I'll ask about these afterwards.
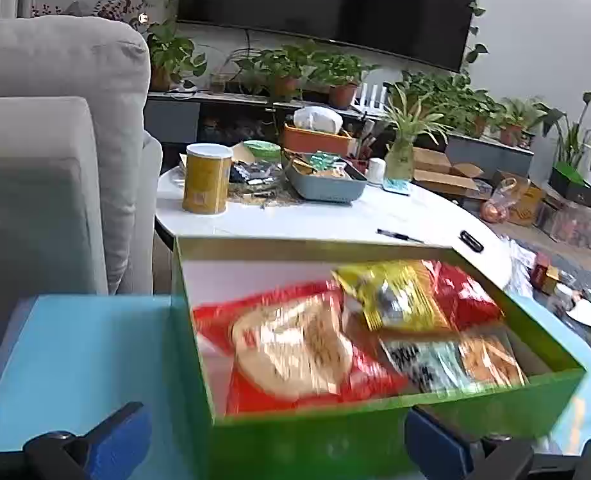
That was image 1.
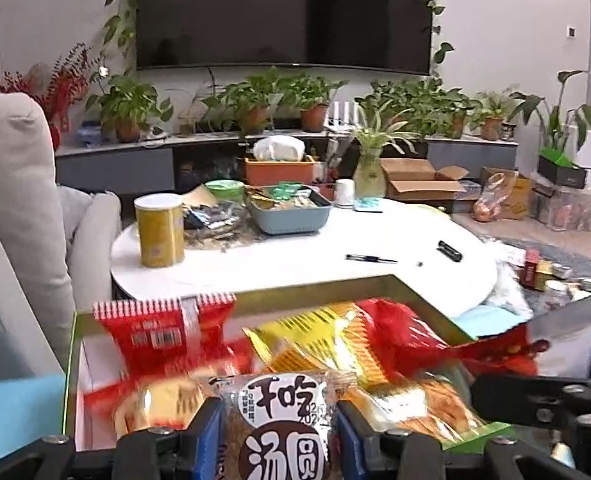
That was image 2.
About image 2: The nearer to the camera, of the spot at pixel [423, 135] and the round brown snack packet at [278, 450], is the round brown snack packet at [278, 450].
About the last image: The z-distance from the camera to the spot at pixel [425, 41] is ninety-nine inches.
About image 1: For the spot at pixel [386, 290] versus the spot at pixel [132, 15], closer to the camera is the spot at pixel [386, 290].
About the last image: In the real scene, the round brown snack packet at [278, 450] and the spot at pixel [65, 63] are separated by ninety-four inches, point to point.
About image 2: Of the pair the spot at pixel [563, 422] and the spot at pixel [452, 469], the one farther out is the spot at pixel [563, 422].
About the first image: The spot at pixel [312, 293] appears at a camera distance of fourteen inches.
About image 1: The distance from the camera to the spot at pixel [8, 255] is fifteen inches.
